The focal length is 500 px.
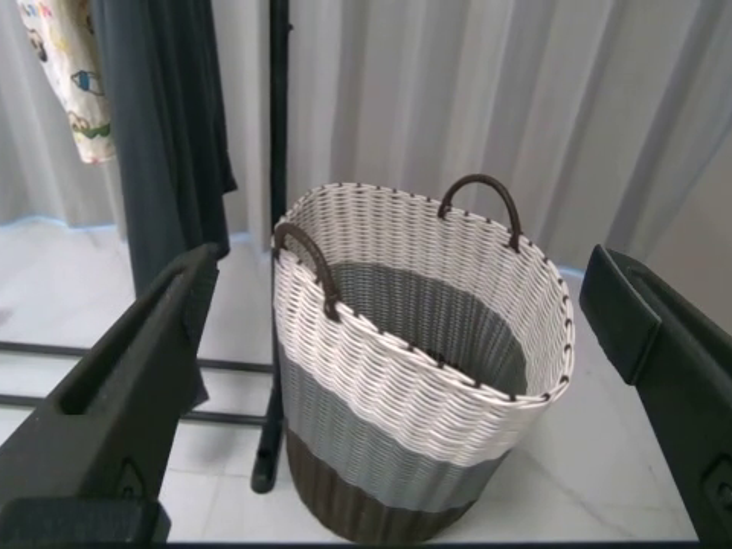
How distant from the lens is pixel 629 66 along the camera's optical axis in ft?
4.170

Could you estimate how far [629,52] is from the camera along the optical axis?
125.3 centimetres

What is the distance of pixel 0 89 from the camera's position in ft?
4.331

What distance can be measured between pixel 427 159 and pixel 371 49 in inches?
13.36

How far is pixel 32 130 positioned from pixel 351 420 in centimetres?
132.8

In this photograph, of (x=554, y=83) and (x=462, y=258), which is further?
(x=554, y=83)

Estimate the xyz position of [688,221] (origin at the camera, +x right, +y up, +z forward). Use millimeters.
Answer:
(787, 129, 1197)

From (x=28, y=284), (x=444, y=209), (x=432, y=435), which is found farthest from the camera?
(x=28, y=284)

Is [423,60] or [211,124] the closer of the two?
[211,124]

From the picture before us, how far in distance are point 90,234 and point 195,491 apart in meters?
0.934

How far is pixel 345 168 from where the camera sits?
1.386 m

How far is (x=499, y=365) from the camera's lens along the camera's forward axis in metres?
0.795

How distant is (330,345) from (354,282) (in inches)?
13.62

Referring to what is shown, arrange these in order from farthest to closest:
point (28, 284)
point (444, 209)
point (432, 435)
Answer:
1. point (28, 284)
2. point (444, 209)
3. point (432, 435)

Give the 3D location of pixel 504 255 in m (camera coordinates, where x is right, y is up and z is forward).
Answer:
(0.213, 0.030, 0.766)

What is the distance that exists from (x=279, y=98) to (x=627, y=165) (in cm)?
114.3

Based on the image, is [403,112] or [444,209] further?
[403,112]

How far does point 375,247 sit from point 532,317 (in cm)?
31.7

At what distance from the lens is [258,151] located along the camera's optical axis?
4.461 feet

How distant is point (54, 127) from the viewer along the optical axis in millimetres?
1353

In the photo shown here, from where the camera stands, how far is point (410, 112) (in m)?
1.315

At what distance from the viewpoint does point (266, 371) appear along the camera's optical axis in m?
1.067

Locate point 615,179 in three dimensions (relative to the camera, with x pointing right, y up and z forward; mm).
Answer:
(735, 282, 1451)
